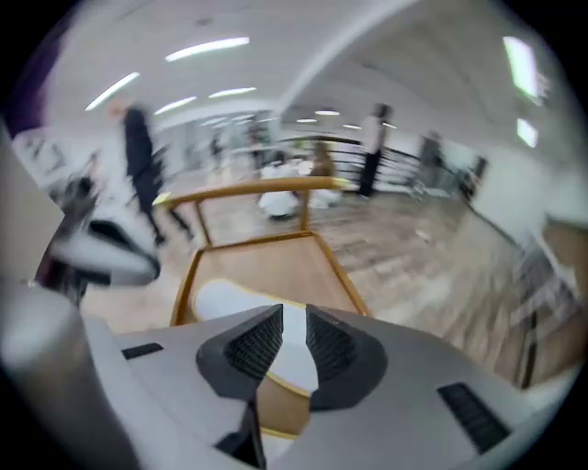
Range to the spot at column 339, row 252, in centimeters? ~126.2 cm
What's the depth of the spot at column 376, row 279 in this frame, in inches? ~39.5 in
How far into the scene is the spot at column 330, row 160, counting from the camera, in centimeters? ~166.7 cm
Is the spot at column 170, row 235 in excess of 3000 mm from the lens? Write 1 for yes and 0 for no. 0
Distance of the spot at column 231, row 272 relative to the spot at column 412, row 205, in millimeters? ~3368 mm
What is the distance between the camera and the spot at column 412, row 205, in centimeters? ~229.4 cm
